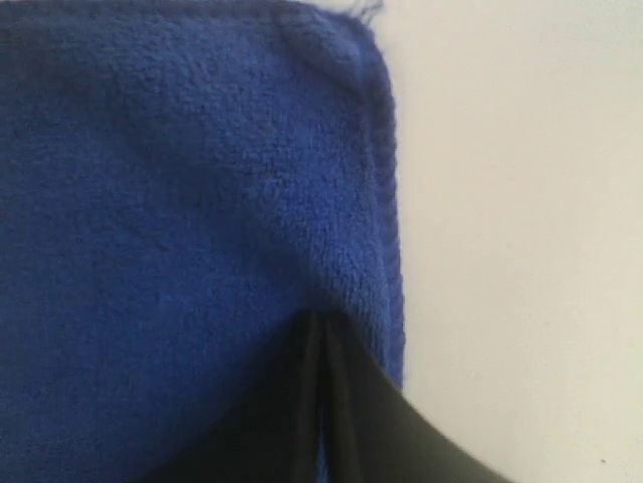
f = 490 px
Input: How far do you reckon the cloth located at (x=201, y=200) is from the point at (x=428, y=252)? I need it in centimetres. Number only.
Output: 5.6
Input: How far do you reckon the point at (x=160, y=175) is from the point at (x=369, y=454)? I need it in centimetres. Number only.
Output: 6.8
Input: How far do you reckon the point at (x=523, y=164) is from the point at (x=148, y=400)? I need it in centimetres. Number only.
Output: 10.4
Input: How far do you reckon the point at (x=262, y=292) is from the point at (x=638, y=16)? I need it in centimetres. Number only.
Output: 11.4
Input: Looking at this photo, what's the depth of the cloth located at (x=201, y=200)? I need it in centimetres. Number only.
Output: 10.5
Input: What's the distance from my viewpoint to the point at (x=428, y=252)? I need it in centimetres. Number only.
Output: 12.2
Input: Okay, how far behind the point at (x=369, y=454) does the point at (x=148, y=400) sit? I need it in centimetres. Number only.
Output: 4.6
